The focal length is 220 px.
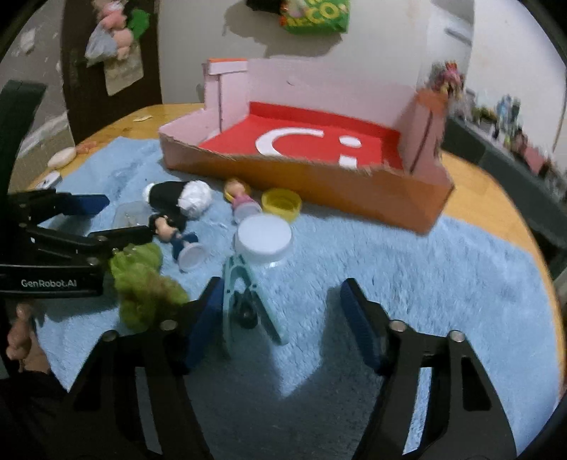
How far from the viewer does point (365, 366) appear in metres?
0.09

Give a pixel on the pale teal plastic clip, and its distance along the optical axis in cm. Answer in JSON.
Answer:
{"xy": [232, 283], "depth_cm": 11.5}

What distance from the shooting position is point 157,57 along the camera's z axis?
1062 millimetres

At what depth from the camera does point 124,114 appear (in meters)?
1.05

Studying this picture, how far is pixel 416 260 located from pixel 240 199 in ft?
0.47

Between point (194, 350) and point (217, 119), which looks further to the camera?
point (217, 119)

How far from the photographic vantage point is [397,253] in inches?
5.75

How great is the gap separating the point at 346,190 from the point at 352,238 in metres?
0.04

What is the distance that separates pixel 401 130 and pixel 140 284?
357 mm

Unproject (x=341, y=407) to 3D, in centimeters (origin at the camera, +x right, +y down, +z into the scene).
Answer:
(2.8, 8.7, 7.4)

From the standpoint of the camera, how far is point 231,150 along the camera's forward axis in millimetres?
241

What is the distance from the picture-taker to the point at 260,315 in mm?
105

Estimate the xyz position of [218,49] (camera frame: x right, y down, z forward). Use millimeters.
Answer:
(-398, -1118, 998)

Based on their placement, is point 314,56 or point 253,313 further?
point 314,56

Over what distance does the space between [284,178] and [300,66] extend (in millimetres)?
242

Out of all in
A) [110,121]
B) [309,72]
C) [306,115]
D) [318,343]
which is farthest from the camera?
[110,121]

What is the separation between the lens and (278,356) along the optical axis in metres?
0.10

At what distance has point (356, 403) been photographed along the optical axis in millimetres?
75
